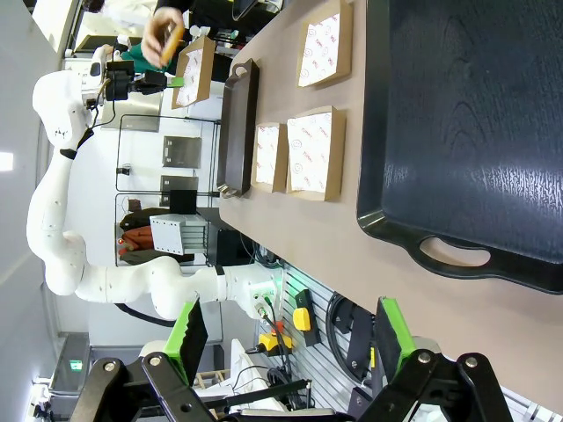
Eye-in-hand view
> Quick one: depth of the black tray at (466, 132)?
A. 0.3 meters
B. 0.2 meters
A.
> What distance is point (400, 287) from the camera at?
A. 0.6 meters
B. 0.4 meters
C. 0.9 meters
D. 0.2 meters
B.
> hey which is further back, point (493, 322) or point (149, 335)
A. point (149, 335)
B. point (493, 322)
A.
> What is the depth value of point (534, 211)?
A. 0.3 meters
B. 0.5 meters
C. 0.2 meters
C.
> Depth to point (185, 168), please.
A. 6.5 meters
B. 4.1 meters
B.
> Please report the distance between the lens and point (222, 50).
A. 6.1 meters
B. 2.8 meters
B.
